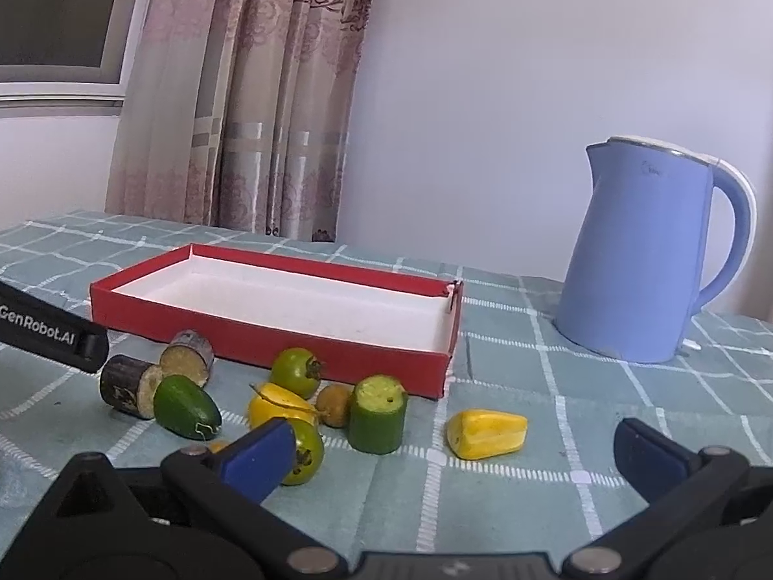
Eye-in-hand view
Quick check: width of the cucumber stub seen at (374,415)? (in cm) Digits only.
3.2
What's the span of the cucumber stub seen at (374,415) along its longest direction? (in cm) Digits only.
4.7
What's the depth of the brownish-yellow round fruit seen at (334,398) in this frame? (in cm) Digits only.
28.6
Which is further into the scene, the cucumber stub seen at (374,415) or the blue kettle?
blue kettle
